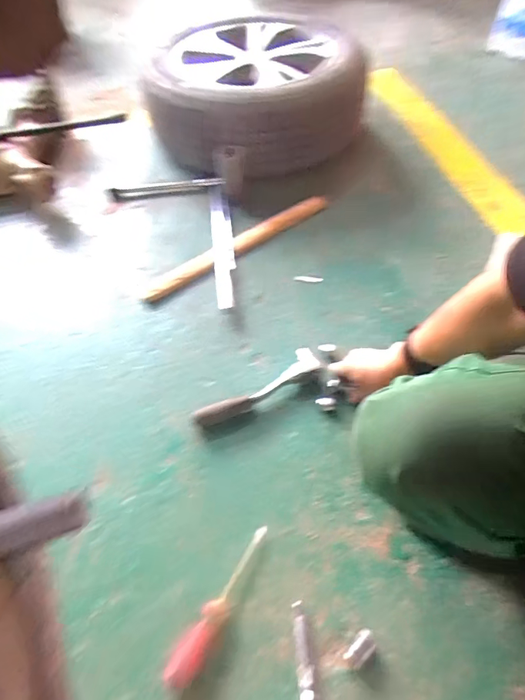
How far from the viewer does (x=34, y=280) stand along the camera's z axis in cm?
103.5

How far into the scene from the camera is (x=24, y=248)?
1058 mm

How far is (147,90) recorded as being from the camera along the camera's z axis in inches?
40.63

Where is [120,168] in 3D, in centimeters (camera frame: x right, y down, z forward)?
(-42.2, -53.9, 130.4)

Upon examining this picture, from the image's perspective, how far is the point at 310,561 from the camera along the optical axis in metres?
0.625

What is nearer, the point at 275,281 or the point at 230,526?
the point at 230,526

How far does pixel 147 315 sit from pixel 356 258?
0.472 metres

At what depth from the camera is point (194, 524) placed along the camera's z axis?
664mm

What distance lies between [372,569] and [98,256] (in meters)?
0.821

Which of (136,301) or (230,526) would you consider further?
(136,301)

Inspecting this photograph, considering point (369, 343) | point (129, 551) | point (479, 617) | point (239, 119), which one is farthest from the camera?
point (239, 119)

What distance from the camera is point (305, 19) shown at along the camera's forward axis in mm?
1278

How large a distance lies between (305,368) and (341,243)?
372 mm

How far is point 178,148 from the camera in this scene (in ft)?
3.685

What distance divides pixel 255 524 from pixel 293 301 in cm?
44.2

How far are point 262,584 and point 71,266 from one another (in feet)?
2.595

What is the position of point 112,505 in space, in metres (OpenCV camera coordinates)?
(-0.233, 0.241, 0.682)

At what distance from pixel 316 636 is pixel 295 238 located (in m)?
0.767

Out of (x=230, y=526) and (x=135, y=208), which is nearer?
(x=230, y=526)

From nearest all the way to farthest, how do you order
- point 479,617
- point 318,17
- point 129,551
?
point 479,617, point 129,551, point 318,17

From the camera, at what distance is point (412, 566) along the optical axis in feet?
2.012

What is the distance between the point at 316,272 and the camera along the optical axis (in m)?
0.949

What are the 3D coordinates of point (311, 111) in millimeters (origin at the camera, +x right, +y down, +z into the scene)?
(118, -577, 1063)
